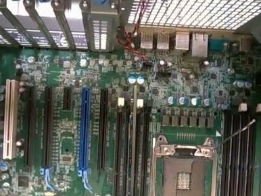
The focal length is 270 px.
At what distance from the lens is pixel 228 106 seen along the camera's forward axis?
317 mm

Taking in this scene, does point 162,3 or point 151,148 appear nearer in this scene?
point 162,3

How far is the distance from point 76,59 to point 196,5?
5.58 inches

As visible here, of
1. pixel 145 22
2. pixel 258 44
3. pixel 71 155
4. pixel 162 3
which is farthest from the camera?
pixel 258 44

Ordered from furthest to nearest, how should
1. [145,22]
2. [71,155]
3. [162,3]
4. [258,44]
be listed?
[258,44] > [71,155] > [145,22] > [162,3]

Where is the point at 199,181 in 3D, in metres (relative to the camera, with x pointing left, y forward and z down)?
(-0.080, 0.305, 0.096)

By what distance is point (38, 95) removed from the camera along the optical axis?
0.295 metres

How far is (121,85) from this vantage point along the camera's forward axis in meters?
0.306

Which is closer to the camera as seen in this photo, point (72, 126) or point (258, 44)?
point (72, 126)

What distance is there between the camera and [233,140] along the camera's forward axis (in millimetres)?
308

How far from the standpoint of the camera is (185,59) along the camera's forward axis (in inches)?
12.24

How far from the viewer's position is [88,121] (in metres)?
0.296

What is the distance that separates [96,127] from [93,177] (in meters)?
0.057

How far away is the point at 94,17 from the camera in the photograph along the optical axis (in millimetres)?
206

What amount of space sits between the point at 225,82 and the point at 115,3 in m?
0.178

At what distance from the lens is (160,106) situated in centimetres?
31.0

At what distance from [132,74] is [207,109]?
96 mm

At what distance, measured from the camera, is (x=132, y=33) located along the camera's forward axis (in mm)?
288

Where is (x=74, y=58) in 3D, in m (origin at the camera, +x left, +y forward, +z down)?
(0.063, 0.303, -0.044)

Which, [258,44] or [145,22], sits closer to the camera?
[145,22]

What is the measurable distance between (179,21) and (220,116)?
0.121m

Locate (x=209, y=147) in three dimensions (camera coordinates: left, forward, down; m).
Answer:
(-0.090, 0.309, 0.057)

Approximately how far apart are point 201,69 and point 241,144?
0.318 ft
